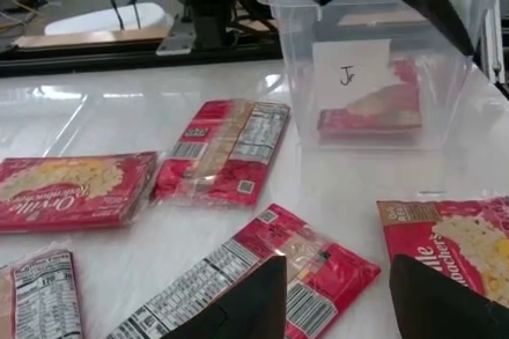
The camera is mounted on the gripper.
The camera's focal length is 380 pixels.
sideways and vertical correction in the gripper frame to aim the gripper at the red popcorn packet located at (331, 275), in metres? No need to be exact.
right: 0.01 m, then down: 0.07 m
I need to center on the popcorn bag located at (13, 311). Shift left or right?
left
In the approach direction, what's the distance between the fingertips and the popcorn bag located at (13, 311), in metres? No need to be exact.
0.11 m
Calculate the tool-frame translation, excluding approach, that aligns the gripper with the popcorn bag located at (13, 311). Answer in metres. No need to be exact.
left: 0.20 m, then down: 0.09 m
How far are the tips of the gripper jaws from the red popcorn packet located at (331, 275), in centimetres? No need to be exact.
15 cm
